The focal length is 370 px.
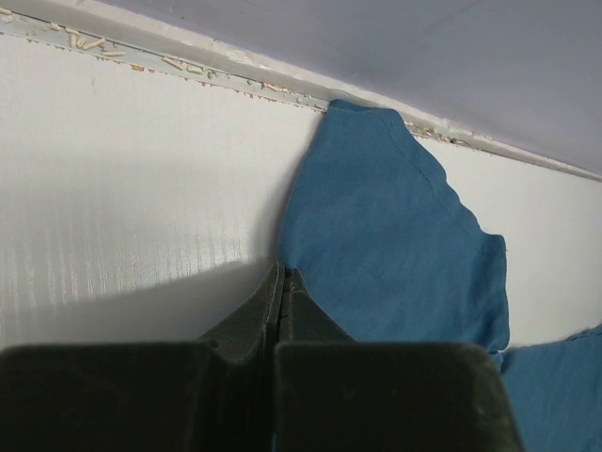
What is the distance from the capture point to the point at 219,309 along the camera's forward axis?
0.468 feet

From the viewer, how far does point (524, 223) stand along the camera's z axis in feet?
1.063

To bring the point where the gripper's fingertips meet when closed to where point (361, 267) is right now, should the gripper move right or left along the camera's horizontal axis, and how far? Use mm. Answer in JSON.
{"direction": "right", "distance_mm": 36}

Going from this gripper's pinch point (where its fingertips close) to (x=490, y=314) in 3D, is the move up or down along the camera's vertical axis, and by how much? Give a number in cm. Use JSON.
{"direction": "down", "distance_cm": 4.0}

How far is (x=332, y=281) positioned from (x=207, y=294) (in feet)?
0.203

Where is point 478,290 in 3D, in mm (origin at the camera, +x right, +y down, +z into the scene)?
(122, 42, 255)

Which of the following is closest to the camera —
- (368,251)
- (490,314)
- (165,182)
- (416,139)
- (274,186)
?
(165,182)

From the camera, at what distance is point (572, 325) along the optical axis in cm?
37.4

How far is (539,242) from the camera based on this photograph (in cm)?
34.1

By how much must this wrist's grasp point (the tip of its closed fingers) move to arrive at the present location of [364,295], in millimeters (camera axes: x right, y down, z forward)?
(37, 14, 38)

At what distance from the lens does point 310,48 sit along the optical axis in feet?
0.563

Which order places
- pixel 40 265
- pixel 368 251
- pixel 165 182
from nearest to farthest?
pixel 40 265
pixel 165 182
pixel 368 251

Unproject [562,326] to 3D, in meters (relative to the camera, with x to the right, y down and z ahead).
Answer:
(0.252, 0.093, 0.356)

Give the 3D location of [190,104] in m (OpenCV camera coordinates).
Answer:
(-0.044, -0.049, 0.143)

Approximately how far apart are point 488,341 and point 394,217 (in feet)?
0.391

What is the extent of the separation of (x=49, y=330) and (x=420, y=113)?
0.235 m

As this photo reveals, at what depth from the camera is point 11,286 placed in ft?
0.342

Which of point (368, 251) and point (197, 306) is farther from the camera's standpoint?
point (368, 251)

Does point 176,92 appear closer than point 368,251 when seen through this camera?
Yes

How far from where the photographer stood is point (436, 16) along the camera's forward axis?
15.7 centimetres

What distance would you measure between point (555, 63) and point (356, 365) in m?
0.239

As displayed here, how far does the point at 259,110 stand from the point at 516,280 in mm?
259

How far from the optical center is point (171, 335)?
0.131 metres

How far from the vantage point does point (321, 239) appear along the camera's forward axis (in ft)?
0.570

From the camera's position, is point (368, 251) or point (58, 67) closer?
point (58, 67)

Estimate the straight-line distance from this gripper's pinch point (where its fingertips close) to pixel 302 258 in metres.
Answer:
0.019

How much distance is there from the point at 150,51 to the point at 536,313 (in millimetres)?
351
